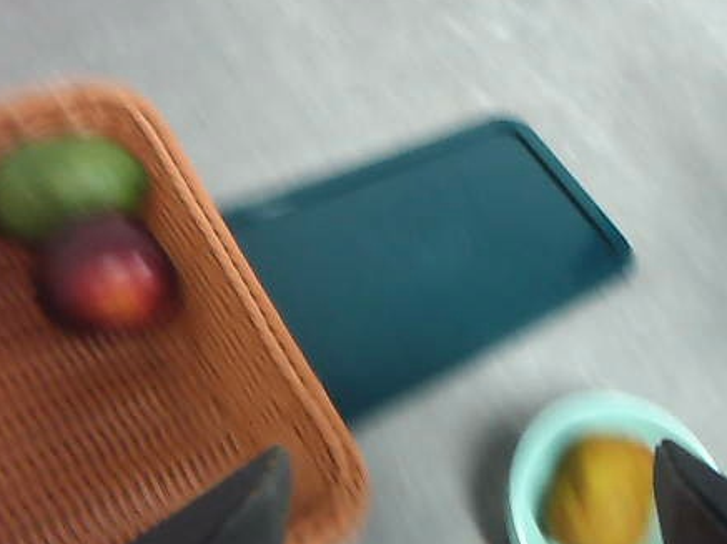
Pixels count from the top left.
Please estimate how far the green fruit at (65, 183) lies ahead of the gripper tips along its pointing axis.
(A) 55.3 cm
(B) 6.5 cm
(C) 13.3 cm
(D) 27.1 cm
(D) 27.1 cm
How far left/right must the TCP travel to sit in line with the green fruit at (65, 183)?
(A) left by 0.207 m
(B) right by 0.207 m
(A) left by 0.207 m
